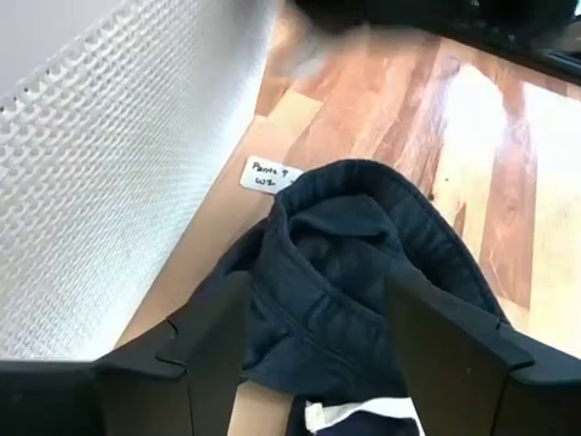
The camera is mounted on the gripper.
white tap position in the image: Not in the image
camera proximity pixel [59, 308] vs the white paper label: pixel [59, 308]
